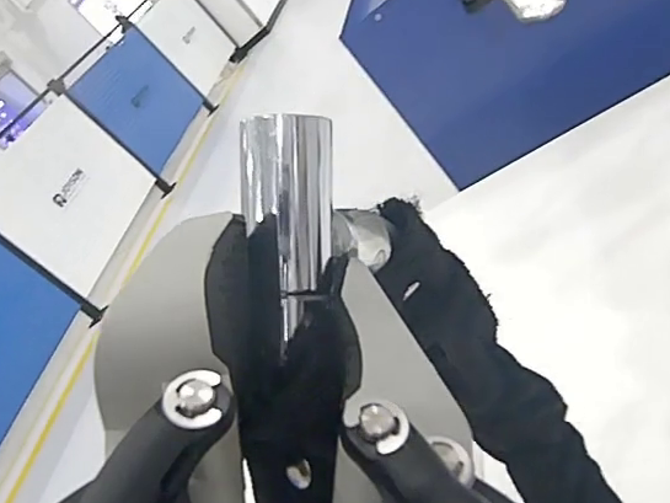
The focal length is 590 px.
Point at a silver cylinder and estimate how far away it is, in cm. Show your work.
Position in the image: (287, 154)
Opposite edges: (286, 114), (286, 343)
Apparent size = 343 − 114 = 229 px
Real size ≈ 4.7 cm
Depth = focal length × real size / apparent size = 590 × 4.7 / 229 = 12.1 cm
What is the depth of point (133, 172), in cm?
455.1
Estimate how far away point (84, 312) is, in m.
3.753
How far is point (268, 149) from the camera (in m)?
0.123
